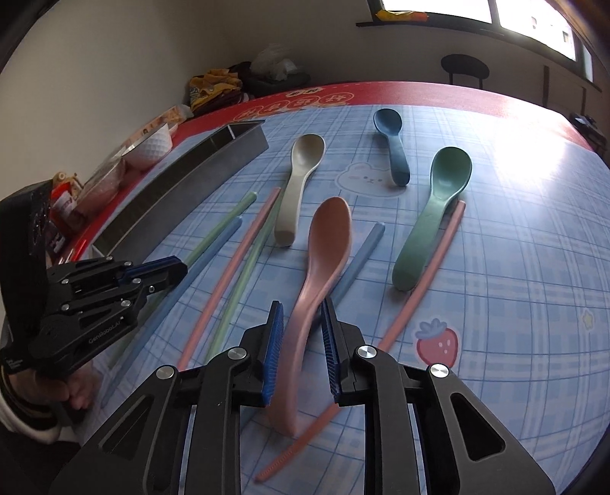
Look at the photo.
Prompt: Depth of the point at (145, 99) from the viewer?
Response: Around 67.7 cm.

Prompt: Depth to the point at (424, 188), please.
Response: Around 17.4 cm.

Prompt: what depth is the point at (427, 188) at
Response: Around 17.4 cm.

